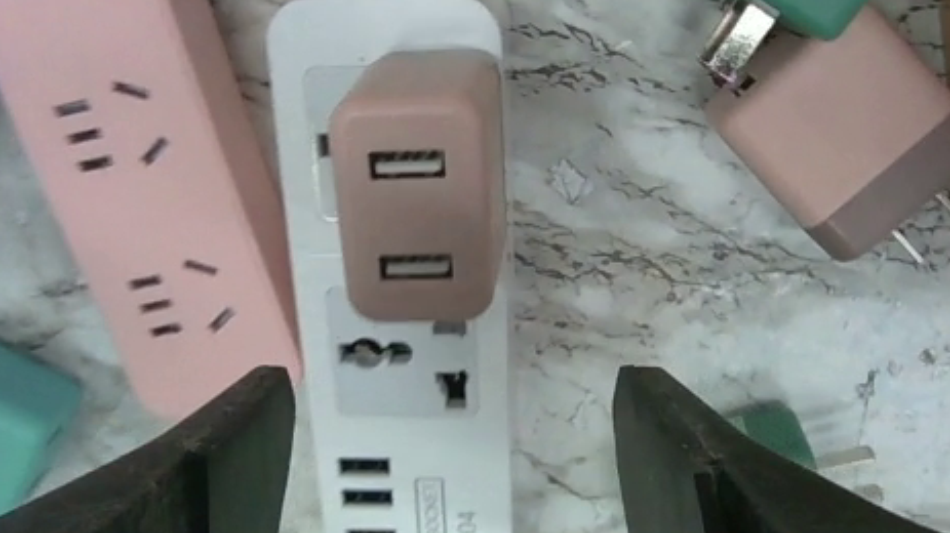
Is `depth(the white power strip at <411, 392>) - depth(the brown plug at <417, 197>)` positive or negative?
Options: positive | negative
positive
Does the brown plug at <417, 197> fail to be nearer the camera than the white power strip at <411, 392>?
Options: no | yes
no
